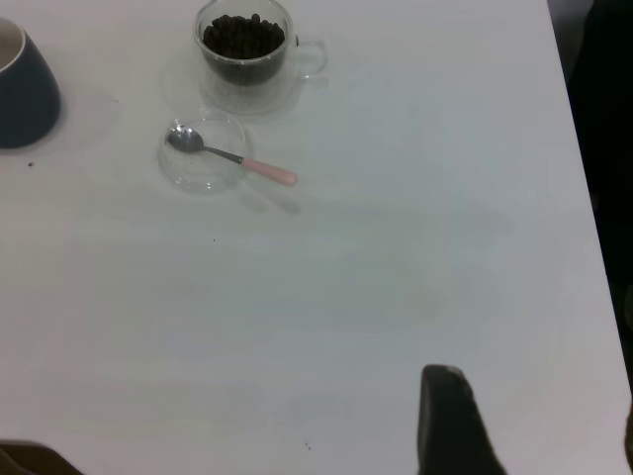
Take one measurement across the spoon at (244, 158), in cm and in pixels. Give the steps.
Actual span ≈ 12.9 cm
Edges: (168, 134), (296, 175)
Apparent span = √((296 - 168)² + (175 - 134)²) = 134 px
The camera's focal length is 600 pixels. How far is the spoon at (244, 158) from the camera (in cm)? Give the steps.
Distance = focal length × actual span / apparent span = 600 × 12.9 / 134 = 57.8 cm
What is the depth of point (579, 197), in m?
0.55
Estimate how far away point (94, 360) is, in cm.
46.1
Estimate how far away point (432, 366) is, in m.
0.47
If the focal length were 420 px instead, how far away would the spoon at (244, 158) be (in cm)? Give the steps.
Distance = focal length × actual span / apparent span = 420 × 12.9 / 134 = 40.4 cm
